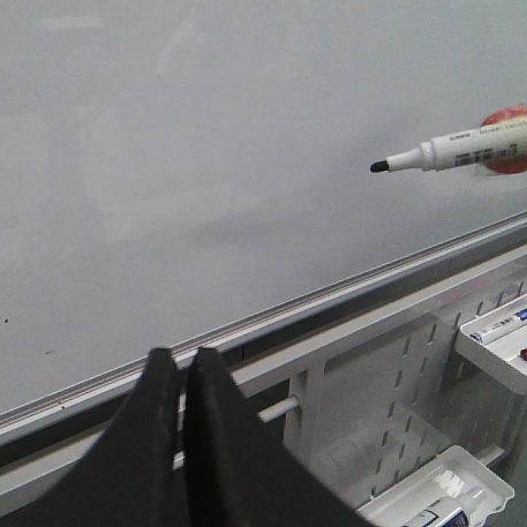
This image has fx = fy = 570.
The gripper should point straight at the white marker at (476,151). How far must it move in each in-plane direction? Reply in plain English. The end effector points straight at the white marker at (476,151) after shifting 5.3 inches to the right and 0.5 inches up.
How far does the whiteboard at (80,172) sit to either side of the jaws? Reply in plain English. Lining my fingers up with the whiteboard at (80,172) takes a sideways move of 1.9 inches to the left.
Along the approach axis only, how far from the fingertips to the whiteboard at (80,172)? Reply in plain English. The whiteboard at (80,172) lies ahead of the gripper tips, along the gripper axis, by 7.1 inches.
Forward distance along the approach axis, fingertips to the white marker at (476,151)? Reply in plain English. Projected onto the approach axis, the distance from the fingertips to the white marker at (476,151) comes to 6.1 inches.
